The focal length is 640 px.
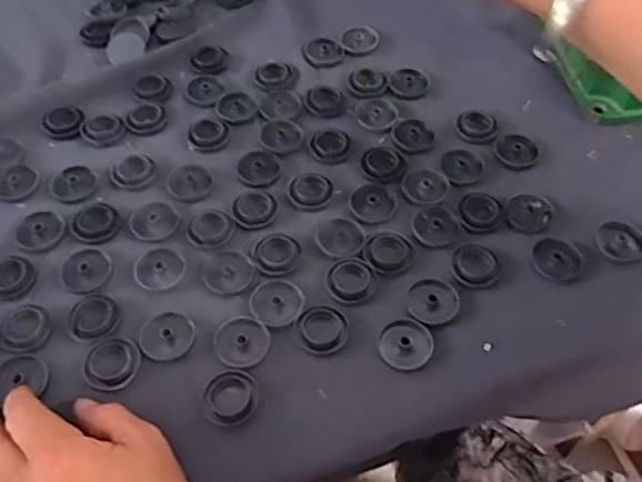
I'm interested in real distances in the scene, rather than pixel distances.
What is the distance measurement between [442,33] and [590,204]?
209mm

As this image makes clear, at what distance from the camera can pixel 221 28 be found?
1.901ft

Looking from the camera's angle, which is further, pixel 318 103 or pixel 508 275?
pixel 318 103

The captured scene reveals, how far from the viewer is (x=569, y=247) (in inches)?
17.26

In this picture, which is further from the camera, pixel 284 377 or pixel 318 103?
pixel 318 103

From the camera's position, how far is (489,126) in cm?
50.6

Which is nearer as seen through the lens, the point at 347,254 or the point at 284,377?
the point at 284,377

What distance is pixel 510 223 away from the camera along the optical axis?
0.453m

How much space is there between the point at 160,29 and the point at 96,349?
0.311 meters

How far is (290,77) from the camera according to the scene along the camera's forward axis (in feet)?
1.772

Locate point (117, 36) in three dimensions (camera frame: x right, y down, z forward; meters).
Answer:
(-0.177, -0.178, 0.561)

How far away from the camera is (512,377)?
39.1cm

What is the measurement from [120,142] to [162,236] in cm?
9.8

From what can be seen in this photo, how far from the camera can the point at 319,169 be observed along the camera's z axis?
1.578 ft

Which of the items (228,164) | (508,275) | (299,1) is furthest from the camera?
(299,1)

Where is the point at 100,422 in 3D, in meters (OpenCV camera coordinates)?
(-0.119, 0.098, 0.349)

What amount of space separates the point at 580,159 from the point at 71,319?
15.00 inches

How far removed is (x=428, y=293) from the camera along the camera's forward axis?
418mm

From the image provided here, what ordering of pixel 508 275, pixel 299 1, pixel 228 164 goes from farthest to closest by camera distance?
pixel 299 1 > pixel 228 164 > pixel 508 275

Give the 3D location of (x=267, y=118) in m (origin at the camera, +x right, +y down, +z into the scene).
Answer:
(-0.043, -0.098, 0.514)

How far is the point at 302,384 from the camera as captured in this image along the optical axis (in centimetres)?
38.3

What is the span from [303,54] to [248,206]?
172 mm
